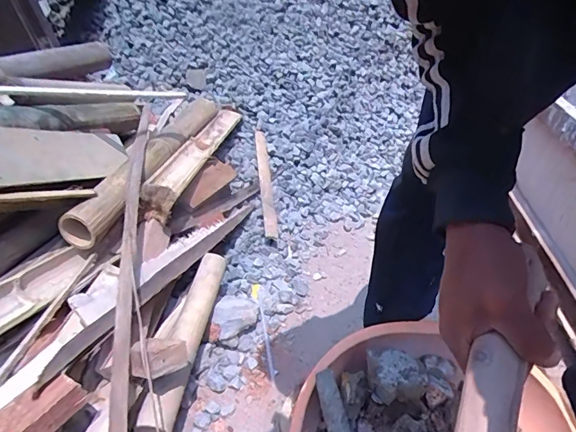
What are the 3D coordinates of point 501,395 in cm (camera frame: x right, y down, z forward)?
(13.1, 10.9, 25.4)

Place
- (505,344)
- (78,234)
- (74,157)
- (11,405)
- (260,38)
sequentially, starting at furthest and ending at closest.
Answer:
(260,38) → (74,157) → (78,234) → (11,405) → (505,344)

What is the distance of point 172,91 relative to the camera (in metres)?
1.306

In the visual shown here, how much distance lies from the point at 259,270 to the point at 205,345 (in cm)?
23.6

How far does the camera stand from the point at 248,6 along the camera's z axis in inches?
58.99

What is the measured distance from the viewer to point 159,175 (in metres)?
0.888

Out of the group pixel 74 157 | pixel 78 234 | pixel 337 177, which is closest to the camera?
pixel 78 234

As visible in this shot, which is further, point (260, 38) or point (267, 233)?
point (260, 38)

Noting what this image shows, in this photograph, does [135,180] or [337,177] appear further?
[337,177]

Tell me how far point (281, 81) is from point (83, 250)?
889 millimetres

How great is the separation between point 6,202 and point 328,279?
2.053ft

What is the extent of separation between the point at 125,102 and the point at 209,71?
38.6cm

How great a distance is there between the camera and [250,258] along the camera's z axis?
973mm

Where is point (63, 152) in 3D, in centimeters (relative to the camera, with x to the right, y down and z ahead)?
(-40.6, -11.4, 77.5)

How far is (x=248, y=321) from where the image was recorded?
0.781 meters

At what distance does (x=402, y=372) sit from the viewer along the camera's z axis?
0.590m

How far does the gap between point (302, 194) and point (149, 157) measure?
41.4 centimetres

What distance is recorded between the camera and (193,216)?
3.078ft

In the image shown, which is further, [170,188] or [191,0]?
[191,0]

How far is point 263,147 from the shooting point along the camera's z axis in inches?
48.68

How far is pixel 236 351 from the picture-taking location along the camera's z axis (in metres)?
0.768

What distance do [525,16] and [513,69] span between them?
0.042 meters

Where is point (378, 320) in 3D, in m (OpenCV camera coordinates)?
(0.143, 0.166, 0.665)
